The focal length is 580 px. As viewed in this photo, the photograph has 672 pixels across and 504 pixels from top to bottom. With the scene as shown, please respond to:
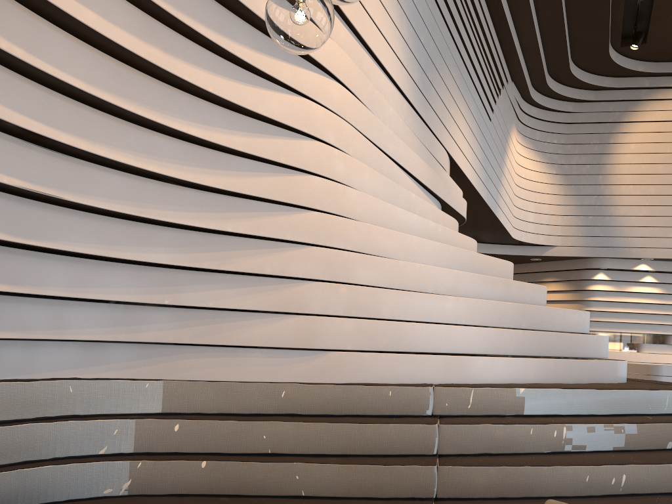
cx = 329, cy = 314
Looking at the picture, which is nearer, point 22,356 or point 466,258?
point 22,356

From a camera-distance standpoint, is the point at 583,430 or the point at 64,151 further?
the point at 583,430

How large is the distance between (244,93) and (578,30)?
778 centimetres

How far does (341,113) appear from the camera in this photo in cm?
314

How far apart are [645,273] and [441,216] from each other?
7.49m

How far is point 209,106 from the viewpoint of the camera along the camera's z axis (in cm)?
253

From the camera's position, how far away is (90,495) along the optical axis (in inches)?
101

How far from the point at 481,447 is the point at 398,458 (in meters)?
0.48

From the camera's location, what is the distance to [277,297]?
2919 millimetres

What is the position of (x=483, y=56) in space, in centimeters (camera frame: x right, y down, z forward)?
(182, -304, 681)

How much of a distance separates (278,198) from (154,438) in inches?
50.7

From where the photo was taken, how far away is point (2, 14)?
1759mm

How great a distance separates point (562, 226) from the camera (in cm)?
1017

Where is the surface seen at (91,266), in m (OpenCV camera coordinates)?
(-1.02, -0.21, 2.48)

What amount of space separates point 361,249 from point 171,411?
132cm

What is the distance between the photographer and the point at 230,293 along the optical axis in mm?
2824

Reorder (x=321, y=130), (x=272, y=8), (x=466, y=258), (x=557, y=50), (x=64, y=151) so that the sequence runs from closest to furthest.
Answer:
(x=272, y=8)
(x=64, y=151)
(x=321, y=130)
(x=466, y=258)
(x=557, y=50)

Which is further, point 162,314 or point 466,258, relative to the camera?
point 466,258

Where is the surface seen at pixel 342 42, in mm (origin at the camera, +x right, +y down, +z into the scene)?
(70, -1480, 3145)

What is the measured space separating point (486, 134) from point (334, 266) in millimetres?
4800

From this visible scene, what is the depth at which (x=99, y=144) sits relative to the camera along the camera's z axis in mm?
2210

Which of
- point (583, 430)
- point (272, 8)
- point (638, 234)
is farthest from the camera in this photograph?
point (638, 234)

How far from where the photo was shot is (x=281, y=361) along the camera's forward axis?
2964mm
